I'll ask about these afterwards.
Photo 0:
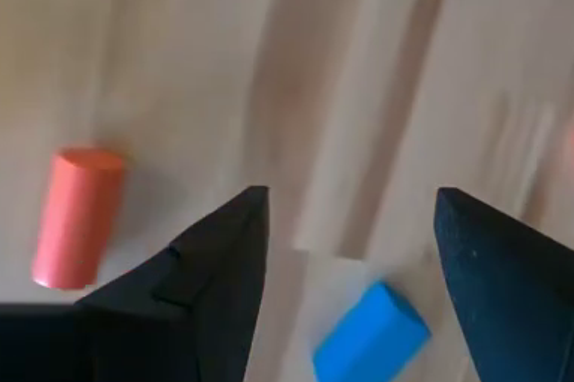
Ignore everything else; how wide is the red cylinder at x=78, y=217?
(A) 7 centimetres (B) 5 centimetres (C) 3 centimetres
(C)

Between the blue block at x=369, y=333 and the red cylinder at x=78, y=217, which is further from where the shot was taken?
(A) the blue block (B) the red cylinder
(A)

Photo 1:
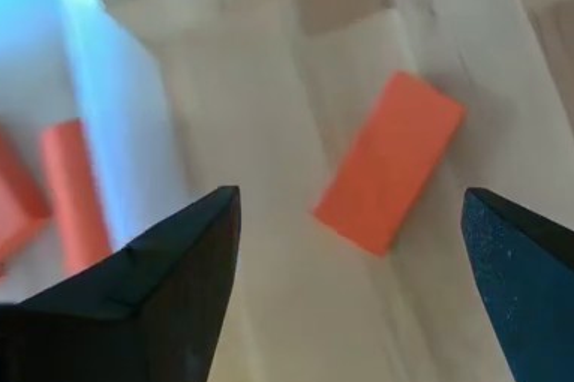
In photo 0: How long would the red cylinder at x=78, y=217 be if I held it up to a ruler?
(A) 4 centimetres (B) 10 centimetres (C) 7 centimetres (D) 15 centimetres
(C)

